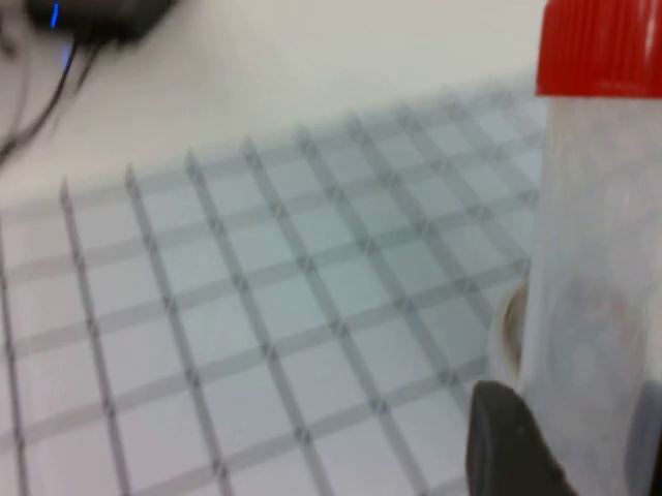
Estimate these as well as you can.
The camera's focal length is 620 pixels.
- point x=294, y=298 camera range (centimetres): 35.1
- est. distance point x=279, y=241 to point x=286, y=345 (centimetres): 7.6
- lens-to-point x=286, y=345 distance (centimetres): 33.0
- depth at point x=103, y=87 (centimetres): 49.1
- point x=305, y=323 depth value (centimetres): 34.0
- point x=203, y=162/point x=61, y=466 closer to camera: point x=61, y=466
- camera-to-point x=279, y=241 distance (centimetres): 38.1
